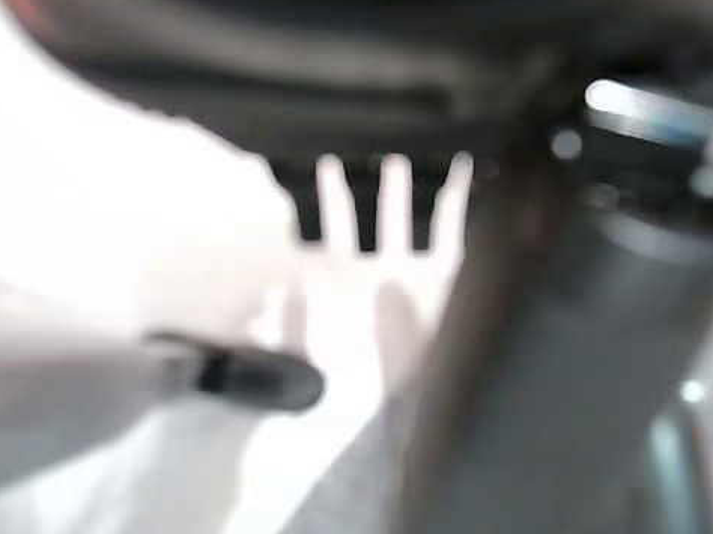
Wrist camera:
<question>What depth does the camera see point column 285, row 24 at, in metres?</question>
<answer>0.048 metres, roughly.</answer>
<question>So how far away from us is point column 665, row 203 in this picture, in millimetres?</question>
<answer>52 millimetres or so.</answer>
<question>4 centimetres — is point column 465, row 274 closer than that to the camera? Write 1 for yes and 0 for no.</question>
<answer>0</answer>
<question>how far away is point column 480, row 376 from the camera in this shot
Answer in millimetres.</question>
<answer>Roughly 63 millimetres.</answer>
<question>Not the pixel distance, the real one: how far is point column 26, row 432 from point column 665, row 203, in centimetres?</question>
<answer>I get 22.8 centimetres.</answer>
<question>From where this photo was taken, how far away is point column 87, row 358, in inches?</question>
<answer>Close to 9.2 inches.</answer>
